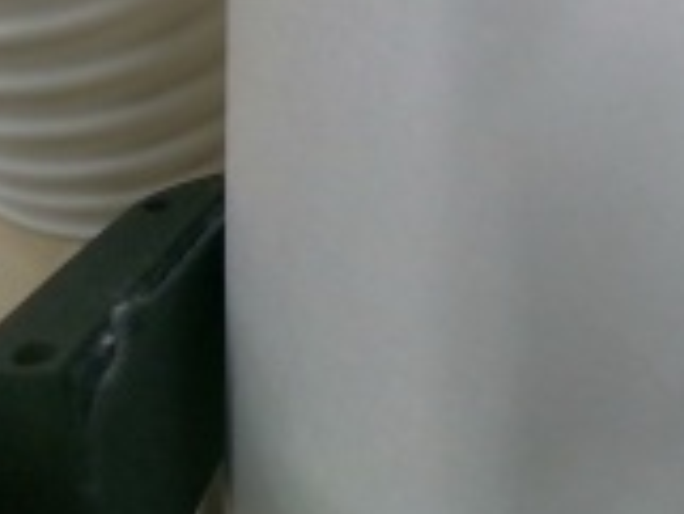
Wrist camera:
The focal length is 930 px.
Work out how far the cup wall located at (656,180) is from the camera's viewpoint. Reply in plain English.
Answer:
The z-distance from the camera to the cup wall located at (656,180) is 5.3 cm.
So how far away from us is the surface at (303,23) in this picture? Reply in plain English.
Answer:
The surface at (303,23) lies at roughly 6.3 cm from the camera.
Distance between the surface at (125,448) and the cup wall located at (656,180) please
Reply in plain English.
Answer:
The surface at (125,448) and the cup wall located at (656,180) are 4.5 cm apart.
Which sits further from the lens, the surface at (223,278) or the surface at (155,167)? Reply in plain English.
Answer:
Between the surface at (155,167) and the surface at (223,278), the object deeper in the scene is the surface at (155,167).
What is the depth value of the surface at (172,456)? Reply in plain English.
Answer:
The camera is separated from the surface at (172,456) by 8.2 cm.
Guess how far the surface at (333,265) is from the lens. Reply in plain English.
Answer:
In camera coordinates, the surface at (333,265) has a depth of 6.5 cm.
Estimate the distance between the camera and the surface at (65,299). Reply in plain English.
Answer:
The surface at (65,299) appears at a camera distance of 7.8 cm.
